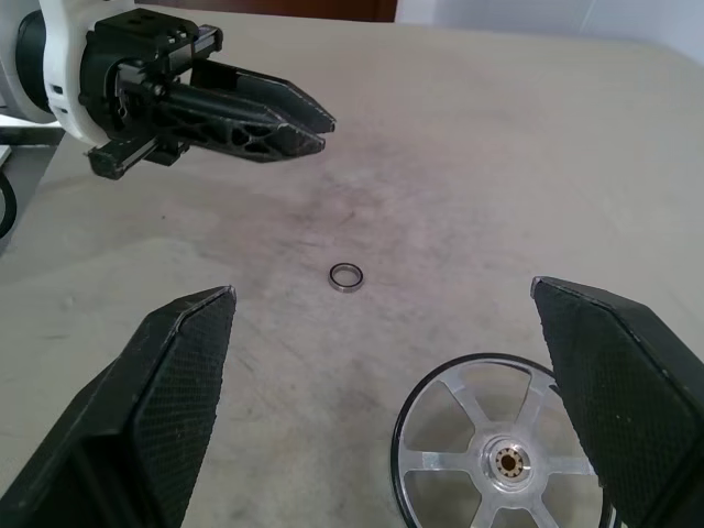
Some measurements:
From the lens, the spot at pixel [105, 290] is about 215 mm away.
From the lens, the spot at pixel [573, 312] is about 84 mm away.
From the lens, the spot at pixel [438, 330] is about 222 mm away.
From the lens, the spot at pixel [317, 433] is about 179 mm away.
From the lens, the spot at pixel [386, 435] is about 182 mm away.
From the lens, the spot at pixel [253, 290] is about 227 mm away.
